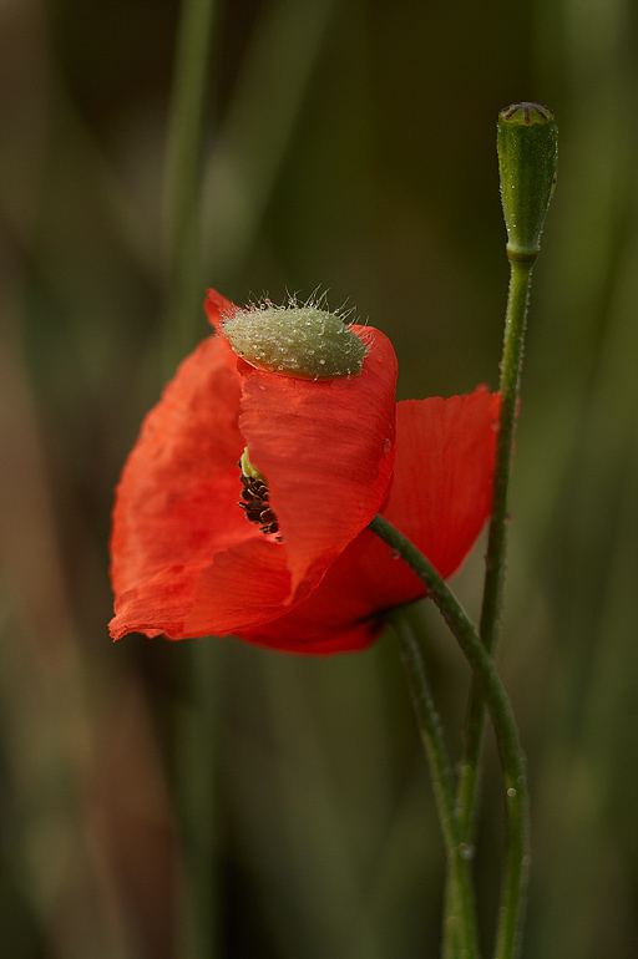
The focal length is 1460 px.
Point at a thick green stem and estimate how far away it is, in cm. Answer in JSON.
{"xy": [496, 533], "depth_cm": 16.0}
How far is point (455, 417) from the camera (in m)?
0.17
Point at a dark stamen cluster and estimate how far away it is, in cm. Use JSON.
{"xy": [258, 505], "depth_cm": 18.2}
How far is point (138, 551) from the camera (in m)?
0.19
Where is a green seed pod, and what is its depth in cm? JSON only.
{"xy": [526, 174], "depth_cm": 15.5}
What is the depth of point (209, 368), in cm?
19.9
